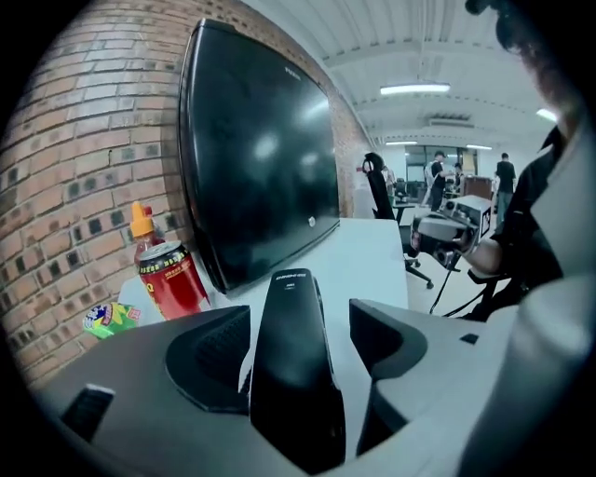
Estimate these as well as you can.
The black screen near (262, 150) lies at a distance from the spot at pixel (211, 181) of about 9.3cm.
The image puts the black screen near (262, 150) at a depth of 19.1cm.
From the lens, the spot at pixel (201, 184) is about 13.7cm away.
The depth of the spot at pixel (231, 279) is 18.5cm.
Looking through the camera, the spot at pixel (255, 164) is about 18.7cm away.
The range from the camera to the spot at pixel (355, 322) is 7.5cm.
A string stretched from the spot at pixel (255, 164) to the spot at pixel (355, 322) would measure 21.8cm.
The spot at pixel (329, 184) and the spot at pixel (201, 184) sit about 33.6cm from each other.
